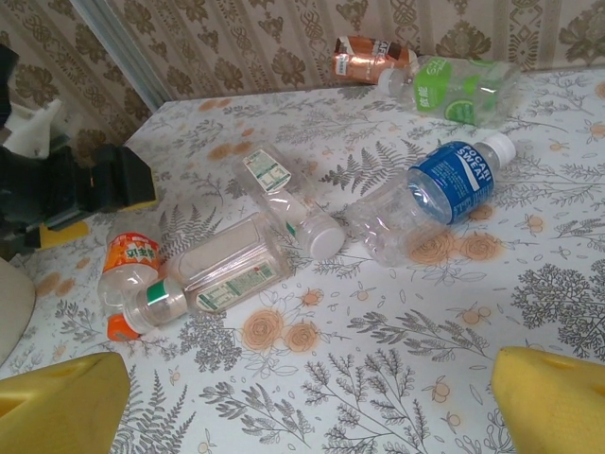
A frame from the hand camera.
the long bottle located at (471, 92) in-plane TCP correction (centimeters; positive means left and down) ... [-17, -4]
the orange-label bottle located at (129, 248) horizontal offset from tool tip (centimeters; count left as positive) ... 19
sensor-to-long bottle located at (471, 92) distance (centimeters) ... 38
